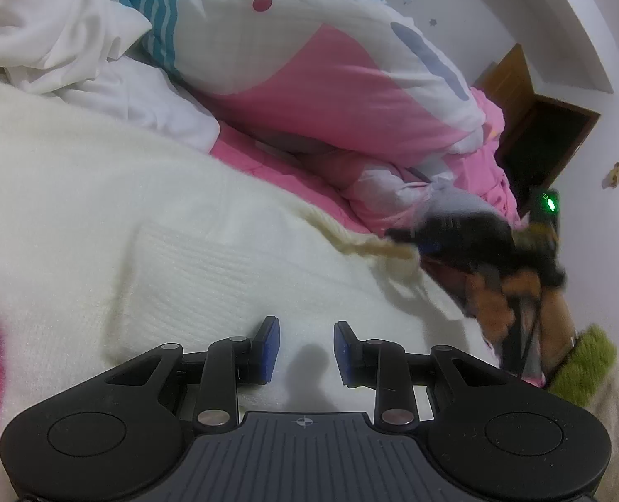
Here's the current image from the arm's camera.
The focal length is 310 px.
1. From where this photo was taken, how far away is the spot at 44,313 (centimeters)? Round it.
9 centimeters.
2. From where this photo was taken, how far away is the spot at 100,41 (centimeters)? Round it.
18 centimeters.
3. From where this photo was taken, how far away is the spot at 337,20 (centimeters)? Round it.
27 centimeters.
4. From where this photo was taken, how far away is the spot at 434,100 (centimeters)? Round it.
37 centimeters.
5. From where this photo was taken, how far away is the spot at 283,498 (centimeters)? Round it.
4 centimeters.
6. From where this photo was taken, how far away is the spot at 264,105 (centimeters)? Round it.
35 centimeters.
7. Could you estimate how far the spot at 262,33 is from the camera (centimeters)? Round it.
28 centimeters.
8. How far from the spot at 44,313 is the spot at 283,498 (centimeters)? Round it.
11 centimeters.
